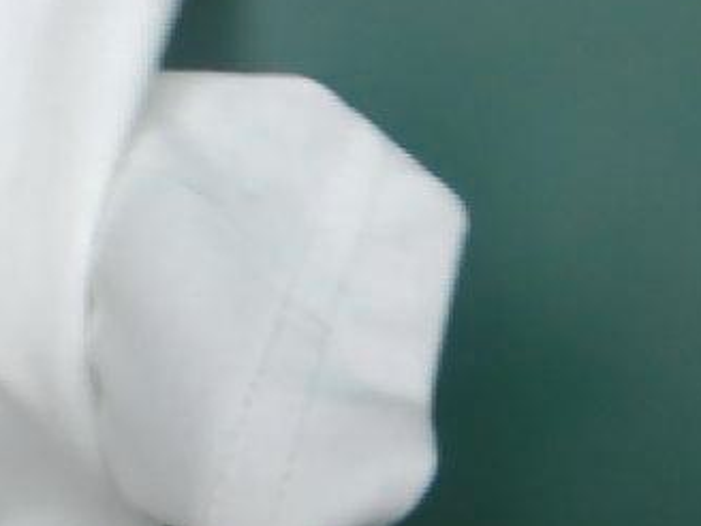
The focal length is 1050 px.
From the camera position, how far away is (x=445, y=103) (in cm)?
18.3

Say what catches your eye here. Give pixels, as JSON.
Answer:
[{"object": "T-shirt", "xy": [289, 349]}]

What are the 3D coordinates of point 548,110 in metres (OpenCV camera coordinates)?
(0.033, -0.025, 0.182)

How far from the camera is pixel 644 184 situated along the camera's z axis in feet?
0.603

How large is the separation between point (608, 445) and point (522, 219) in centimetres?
4.3

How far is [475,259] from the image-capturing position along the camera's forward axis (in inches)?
7.35

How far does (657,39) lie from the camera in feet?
0.590

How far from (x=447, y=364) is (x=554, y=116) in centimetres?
4.6

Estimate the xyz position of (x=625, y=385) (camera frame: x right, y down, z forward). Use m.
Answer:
(0.047, 0.021, 0.189)

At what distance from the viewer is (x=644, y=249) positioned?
185mm

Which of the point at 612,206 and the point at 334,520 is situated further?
the point at 612,206

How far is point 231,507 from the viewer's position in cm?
10.8

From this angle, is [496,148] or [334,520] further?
[496,148]

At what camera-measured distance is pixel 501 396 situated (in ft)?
0.623

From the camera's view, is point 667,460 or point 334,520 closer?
point 334,520

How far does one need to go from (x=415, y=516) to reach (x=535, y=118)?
0.073 m

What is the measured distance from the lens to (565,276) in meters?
0.187

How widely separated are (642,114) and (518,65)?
0.022 meters
